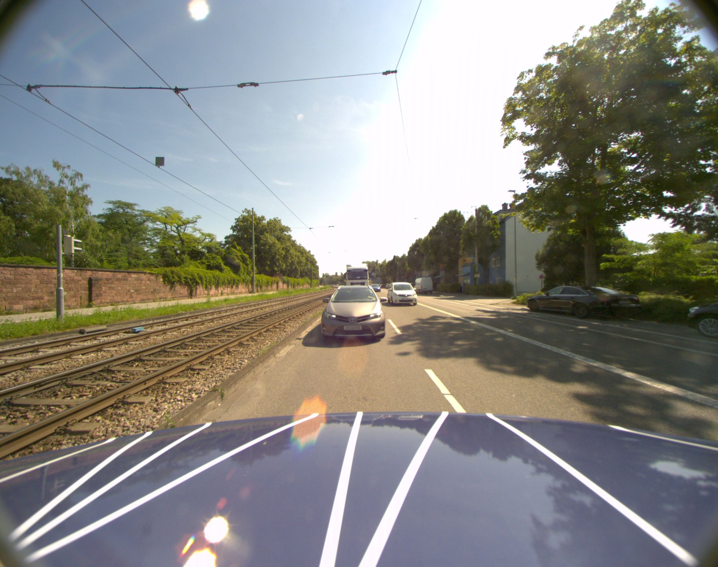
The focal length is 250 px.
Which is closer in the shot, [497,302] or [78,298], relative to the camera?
[78,298]

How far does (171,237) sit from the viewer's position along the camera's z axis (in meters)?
39.6

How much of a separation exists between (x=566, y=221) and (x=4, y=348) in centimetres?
2311

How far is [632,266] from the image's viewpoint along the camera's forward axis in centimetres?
1536

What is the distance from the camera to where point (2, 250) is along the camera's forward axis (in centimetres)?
2536

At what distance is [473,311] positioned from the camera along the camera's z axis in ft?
48.0

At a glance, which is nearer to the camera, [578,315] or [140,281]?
[578,315]

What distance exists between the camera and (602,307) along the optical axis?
10.3 metres

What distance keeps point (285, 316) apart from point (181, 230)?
38820 mm

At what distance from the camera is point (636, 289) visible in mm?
14978

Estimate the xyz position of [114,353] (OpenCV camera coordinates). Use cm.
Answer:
(-615, 168, 631)

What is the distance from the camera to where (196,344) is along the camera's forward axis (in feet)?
23.3

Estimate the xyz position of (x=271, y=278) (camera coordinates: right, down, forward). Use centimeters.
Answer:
(-1512, -142, 4310)

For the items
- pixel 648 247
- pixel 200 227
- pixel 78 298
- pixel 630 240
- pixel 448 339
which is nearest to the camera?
pixel 448 339

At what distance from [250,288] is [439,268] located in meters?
40.7

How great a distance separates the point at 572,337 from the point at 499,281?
28.3 m

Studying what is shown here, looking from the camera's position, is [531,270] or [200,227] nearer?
[531,270]

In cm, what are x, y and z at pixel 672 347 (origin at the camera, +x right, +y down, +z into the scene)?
(802, 157, 649)

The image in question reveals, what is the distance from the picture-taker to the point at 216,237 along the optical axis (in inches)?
1685

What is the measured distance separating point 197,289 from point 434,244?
3338cm

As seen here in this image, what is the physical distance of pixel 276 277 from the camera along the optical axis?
4741 centimetres

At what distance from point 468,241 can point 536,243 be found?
788 cm

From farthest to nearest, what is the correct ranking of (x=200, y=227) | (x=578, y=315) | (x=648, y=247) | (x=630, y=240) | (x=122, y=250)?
(x=122, y=250)
(x=200, y=227)
(x=630, y=240)
(x=648, y=247)
(x=578, y=315)
